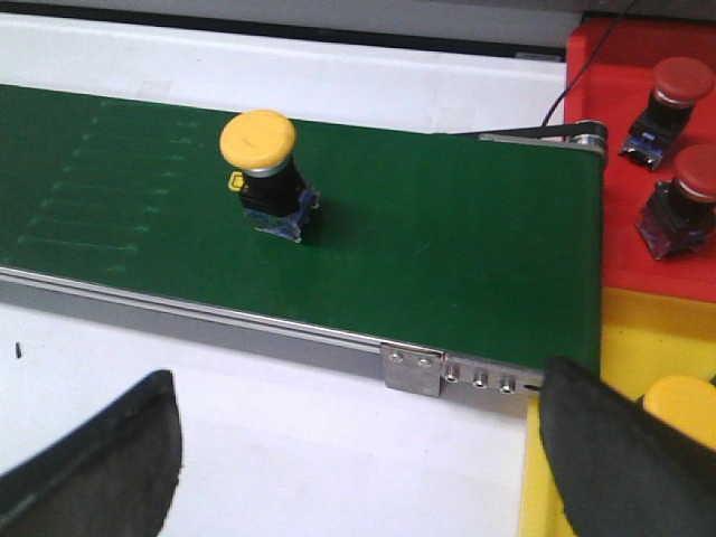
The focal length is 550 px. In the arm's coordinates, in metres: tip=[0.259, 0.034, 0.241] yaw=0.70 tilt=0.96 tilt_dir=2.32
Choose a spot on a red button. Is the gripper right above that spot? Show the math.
Red button: at (685, 78)
Going straight down, the gripper lands: below the image
Offset right in the image ≈ 0.199 m
Offset up in the image ≈ 0.253 m
Image right, in the arm's axes = (cos(yaw), sin(yaw)) = (cos(0.70), sin(0.70)) = (0.765, 0.644)
Image up, in the arm's axes = (-sin(yaw), cos(yaw)) = (-0.644, 0.765)
Move = offset right · image right + offset up · image up = 0.199 · (0.765, 0.644) + 0.253 · (-0.644, 0.765) = (-0.011, 0.322) m
Target = tip + move = (0.259, 0.034) + (-0.011, 0.322) = (0.248, 0.356) m
Distance to move = √((-0.011)² + 0.322²) = 0.322 m
Lined up (within 0.02 m)? 0.322 ≥ 0.02, so no
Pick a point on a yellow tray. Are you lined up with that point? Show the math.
Yellow tray: at (655, 336)
Going straight down, the gripper lands: below the image
Offset right in the image ≈ 0.166 m
Offset up in the image ≈ 0.115 m
Image right, in the arm's axes = (cos(yaw), sin(yaw)) = (cos(0.70), sin(0.70)) = (0.765, 0.644)
Image up, in the arm's axes = (-sin(yaw), cos(yaw)) = (-0.644, 0.765)
Move = offset right · image right + offset up · image up = 0.166 · (0.765, 0.644) + 0.115 · (-0.644, 0.765) = (0.053, 0.195) m
Target = tip + move = (0.259, 0.034) + (0.053, 0.195) = (0.312, 0.229) m
Distance to move = √(0.053² + 0.195²) = 0.202 m
Lined up (within 0.02 m)? 0.202 ≥ 0.02, so no
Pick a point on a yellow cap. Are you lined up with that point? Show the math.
Yellow cap: at (257, 140)
Going straight down, the gripper lands: below the image
Offset right in the image ≈ -0.056 m
Offset up in the image ≈ 0.160 m
Image right, in the arm's axes = (cos(yaw), sin(yaw)) = (cos(0.70), sin(0.70)) = (0.765, 0.644)
Image up, in the arm's axes = (-sin(yaw), cos(yaw)) = (-0.644, 0.765)
Move = offset right · image right + offset up · image up = -0.056 · (0.765, 0.644) + 0.160 · (-0.644, 0.765) = (-0.146, 0.086) m
Target = tip + move = (0.259, 0.034) + (-0.146, 0.086) = (0.113, 0.120) m
Distance to move = √((-0.146)² + 0.086²) = 0.169 m
Lined up (within 0.02 m)? 0.169 ≥ 0.02, so no
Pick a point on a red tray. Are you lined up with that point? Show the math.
Red tray: at (612, 90)
Going straight down, the gripper lands: below the image
Offset right in the image ≈ 0.194 m
Offset up in the image ≈ 0.333 m
Image right, in the arm's axes = (cos(yaw), sin(yaw)) = (cos(0.70), sin(0.70)) = (0.765, 0.644)
Image up, in the arm's axes = (-sin(yaw), cos(yaw)) = (-0.644, 0.765)
Move = offset right · image right + offset up · image up = 0.194 · (0.765, 0.644) + 0.333 · (-0.644, 0.765) = (-0.066, 0.380) m
Target = tip + move = (0.259, 0.034) + (-0.066, 0.380) = (0.193, 0.414) m
Distance to move = √((-0.066)² + 0.380²) = 0.386 m
Lined up (within 0.02 m)? 0.386 ≥ 0.02, so no
